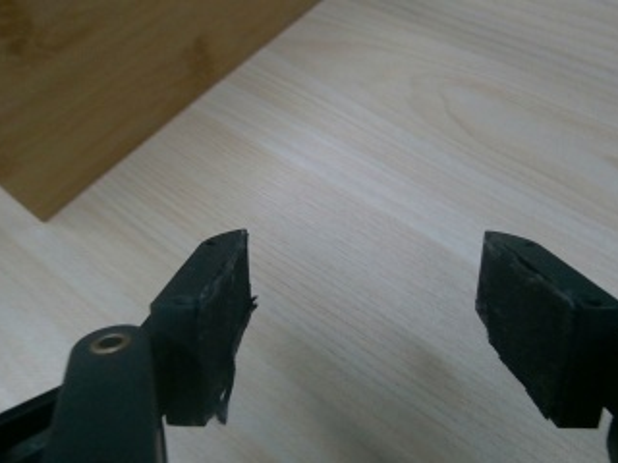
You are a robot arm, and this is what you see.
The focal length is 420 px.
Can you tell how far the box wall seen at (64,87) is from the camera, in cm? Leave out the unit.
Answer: 13.1
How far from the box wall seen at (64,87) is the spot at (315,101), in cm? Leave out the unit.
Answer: 9.0
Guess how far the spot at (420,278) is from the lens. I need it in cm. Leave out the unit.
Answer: 13.1
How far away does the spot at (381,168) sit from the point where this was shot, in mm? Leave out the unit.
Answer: 155
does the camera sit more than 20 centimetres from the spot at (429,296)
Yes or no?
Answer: No.
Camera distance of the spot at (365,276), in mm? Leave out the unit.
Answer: 133
